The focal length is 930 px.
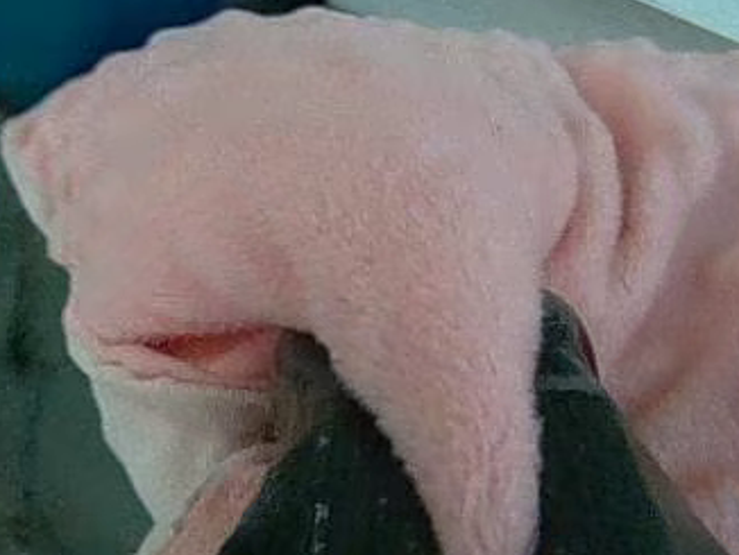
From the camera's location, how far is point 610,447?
0.064 meters

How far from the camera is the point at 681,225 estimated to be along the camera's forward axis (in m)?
0.121

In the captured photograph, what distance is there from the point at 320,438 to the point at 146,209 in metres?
0.042

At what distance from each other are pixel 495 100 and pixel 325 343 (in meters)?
0.045

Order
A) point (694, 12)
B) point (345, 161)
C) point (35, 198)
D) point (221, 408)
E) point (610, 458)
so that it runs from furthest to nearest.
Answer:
1. point (694, 12)
2. point (35, 198)
3. point (221, 408)
4. point (345, 161)
5. point (610, 458)

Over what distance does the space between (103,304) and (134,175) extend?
0.60 inches

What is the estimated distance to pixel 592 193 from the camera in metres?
0.114

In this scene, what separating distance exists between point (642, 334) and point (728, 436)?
0.019m

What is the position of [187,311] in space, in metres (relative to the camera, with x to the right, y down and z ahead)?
(-0.019, 0.004, 0.097)

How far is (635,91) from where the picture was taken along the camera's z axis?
0.139 meters

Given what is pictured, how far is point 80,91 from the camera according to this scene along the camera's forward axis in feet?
0.471

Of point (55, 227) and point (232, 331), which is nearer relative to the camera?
point (232, 331)

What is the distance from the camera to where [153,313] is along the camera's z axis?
10.0 centimetres

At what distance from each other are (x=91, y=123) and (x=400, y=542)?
0.291 ft

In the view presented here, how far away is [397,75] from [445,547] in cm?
5.7

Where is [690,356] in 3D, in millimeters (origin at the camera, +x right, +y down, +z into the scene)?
(37, 9, 106)

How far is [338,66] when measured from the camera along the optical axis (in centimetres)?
10.3

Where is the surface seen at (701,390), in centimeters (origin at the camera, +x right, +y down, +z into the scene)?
(3.6, 1.2, 10.1)

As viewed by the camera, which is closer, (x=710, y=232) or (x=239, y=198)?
(x=239, y=198)

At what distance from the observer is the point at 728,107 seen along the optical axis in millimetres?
142

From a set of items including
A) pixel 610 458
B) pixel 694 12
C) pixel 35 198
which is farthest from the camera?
pixel 694 12

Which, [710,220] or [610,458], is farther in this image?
[710,220]

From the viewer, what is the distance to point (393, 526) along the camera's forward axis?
62mm
